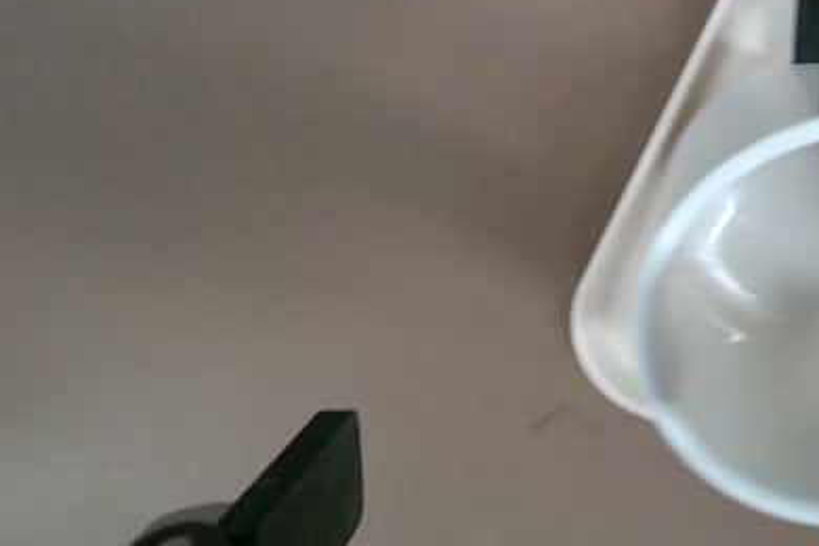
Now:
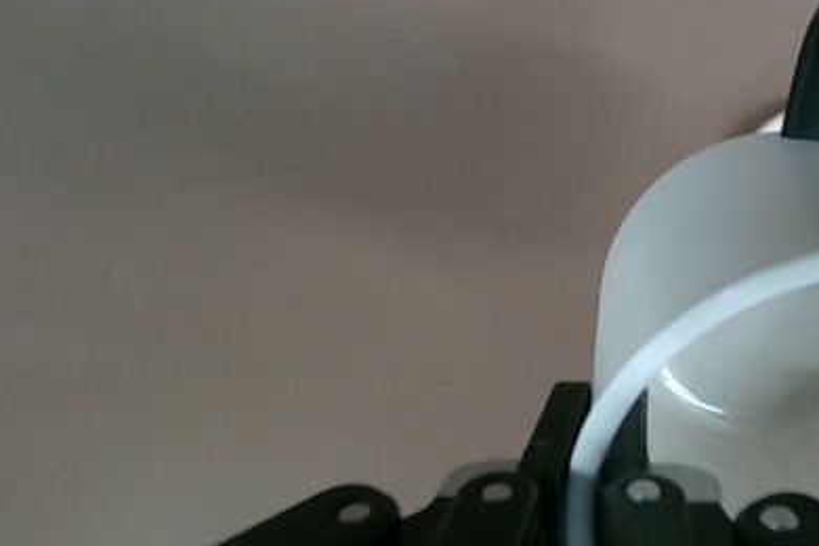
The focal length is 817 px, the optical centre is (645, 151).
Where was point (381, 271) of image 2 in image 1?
[265, 10]
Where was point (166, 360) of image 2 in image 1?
out of view
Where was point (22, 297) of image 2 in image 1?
out of view
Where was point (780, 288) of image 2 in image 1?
moved
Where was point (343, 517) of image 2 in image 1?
on the gripper
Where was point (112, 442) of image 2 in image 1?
out of view
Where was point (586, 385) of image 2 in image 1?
on the gripper
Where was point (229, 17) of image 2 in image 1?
out of view
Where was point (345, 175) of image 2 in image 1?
out of view
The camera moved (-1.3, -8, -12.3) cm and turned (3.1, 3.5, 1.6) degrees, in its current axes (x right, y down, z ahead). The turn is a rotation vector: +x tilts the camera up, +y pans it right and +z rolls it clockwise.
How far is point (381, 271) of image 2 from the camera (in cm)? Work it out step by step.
Same point in image 1: (265, 10)
Lens distortion: small
Without the rotation = (265, 10) rotated by (-3.1, -3.5, -1.6) degrees = (202, 63)
Parallax in y = 63 - 271 = -208 px
Pixels from centre = 63 - 151 = -88 px
Depth = (focal length · move down - pixels from centre · move ahead) / parallax = (817 · (-8) - (-88) · (-12.3)) / (-208) = (-6536 - 1082.4) / (-208) = -7618.4 / (-208) = 36.6 cm
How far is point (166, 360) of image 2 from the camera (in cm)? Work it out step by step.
Same point in image 1: out of view, so can't triangulate
Depth ≈ 37.1 cm
